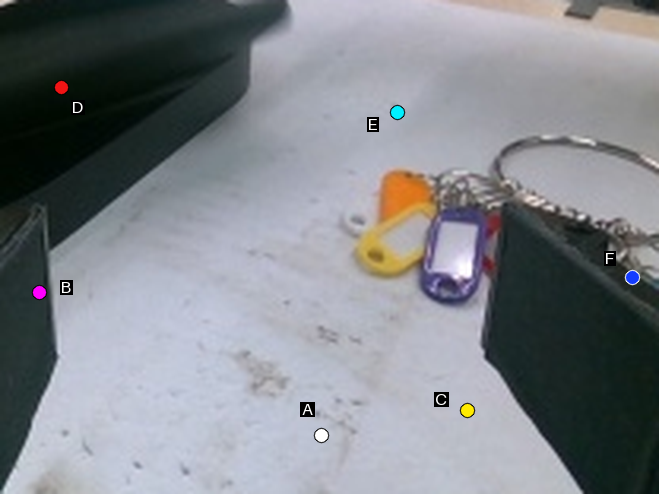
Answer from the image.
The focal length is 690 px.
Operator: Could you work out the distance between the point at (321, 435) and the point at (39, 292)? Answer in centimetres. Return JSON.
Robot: {"result_cm": 14}
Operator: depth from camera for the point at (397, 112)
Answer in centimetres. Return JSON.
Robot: {"result_cm": 39}
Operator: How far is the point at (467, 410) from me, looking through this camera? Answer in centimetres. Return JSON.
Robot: {"result_cm": 23}
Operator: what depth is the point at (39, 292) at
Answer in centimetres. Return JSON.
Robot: {"result_cm": 9}
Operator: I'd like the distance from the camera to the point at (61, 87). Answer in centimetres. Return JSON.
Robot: {"result_cm": 30}
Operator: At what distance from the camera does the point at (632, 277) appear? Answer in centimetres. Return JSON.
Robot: {"result_cm": 9}
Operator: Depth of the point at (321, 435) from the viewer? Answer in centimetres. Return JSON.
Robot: {"result_cm": 21}
